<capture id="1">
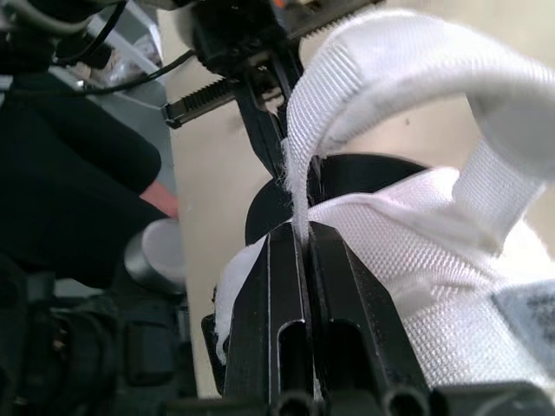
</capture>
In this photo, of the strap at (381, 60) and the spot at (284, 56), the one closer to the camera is the strap at (381, 60).
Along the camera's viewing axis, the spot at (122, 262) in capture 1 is 38.3 cm out.
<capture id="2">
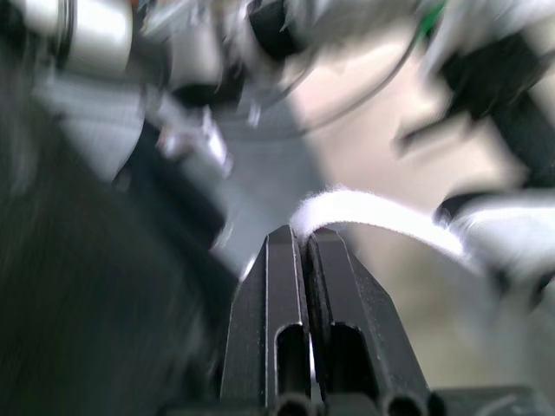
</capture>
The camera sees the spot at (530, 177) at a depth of 16.7 cm.
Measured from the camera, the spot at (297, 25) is 23.9 cm away.
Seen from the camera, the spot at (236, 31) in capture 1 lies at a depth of 13.4 cm.
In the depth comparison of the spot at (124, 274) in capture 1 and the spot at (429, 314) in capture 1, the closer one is the spot at (429, 314) in capture 1.
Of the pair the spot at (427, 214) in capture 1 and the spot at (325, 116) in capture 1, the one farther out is the spot at (427, 214) in capture 1.
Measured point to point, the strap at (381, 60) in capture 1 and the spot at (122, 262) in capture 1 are 38.5 cm apart.
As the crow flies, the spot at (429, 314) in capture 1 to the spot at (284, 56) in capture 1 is 11.7 cm.
